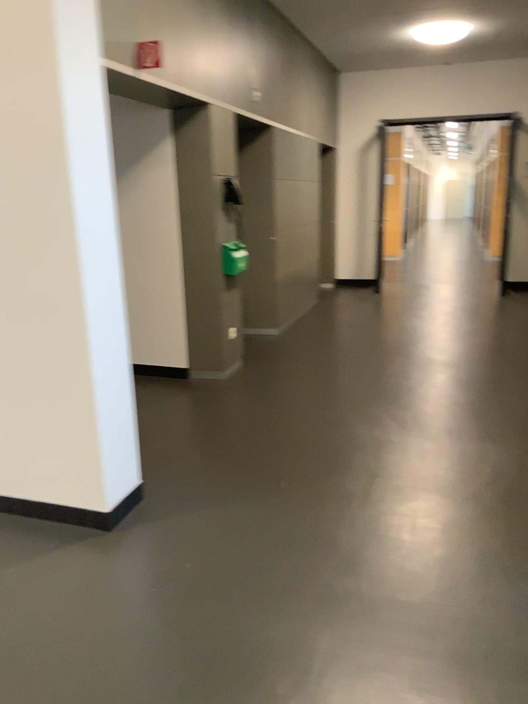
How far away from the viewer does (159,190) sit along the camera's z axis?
447cm

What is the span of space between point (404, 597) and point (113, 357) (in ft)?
5.09

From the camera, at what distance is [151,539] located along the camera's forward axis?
8.38 ft

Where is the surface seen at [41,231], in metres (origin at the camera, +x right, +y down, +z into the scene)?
(-0.90, -0.48, 2.35)

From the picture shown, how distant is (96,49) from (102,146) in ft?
1.21

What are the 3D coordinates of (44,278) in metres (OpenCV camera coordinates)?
(-0.91, -0.30, 2.40)

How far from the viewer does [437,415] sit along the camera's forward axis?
385 cm

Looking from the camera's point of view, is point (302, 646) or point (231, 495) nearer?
point (302, 646)

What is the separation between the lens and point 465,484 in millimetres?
2951

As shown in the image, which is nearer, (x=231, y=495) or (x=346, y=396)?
(x=231, y=495)

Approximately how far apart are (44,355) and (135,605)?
109cm

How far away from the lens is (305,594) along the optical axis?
2168mm

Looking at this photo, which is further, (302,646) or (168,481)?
(168,481)

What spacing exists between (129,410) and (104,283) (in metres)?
0.65

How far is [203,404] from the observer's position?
165 inches

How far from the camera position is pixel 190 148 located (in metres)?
4.30

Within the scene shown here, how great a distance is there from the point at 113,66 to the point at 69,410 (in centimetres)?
180

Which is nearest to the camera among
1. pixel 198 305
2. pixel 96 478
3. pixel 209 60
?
pixel 96 478

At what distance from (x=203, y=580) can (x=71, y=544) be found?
0.66 meters

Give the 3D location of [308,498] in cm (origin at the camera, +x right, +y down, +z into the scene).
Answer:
(21, 72, 286)

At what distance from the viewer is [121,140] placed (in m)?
4.37

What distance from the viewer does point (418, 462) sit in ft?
10.5

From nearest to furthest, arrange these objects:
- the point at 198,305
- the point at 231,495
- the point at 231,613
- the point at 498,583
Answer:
1. the point at 231,613
2. the point at 498,583
3. the point at 231,495
4. the point at 198,305
